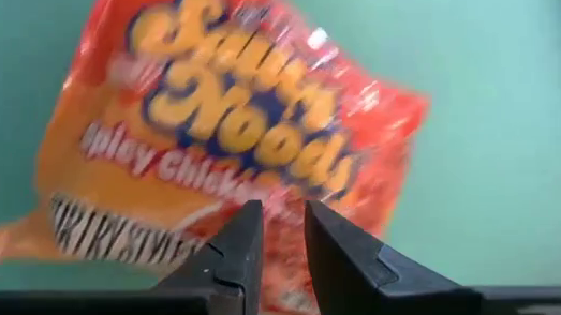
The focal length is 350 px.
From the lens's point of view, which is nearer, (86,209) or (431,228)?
(86,209)

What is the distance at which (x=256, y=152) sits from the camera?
12.2cm

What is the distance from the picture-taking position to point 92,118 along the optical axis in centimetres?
11.0

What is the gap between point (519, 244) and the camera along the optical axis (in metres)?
0.245

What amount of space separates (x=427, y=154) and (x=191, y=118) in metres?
0.155

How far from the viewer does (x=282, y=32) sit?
0.126 meters

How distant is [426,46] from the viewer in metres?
0.228

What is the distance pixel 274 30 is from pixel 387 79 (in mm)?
107

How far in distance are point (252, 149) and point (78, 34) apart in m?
0.087

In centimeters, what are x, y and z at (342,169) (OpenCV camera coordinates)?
(2.3, 0.5, 13.6)

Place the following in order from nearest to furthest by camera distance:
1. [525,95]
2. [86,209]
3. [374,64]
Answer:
[86,209] < [374,64] < [525,95]

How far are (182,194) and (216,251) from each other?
4.9cm

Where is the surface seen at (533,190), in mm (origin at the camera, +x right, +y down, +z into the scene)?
(178, 23, 258)

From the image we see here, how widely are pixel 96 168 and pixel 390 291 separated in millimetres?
94

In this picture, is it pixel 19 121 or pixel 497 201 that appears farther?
pixel 497 201

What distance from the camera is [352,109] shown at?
0.453 ft

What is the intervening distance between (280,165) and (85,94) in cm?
6.8

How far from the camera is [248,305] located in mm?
63

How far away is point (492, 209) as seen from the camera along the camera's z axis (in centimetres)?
23.7

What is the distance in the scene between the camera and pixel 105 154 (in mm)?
110

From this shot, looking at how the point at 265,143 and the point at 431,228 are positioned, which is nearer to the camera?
the point at 265,143

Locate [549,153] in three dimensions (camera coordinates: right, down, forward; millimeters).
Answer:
(198, -3, 271)

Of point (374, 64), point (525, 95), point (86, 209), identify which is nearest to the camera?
point (86, 209)
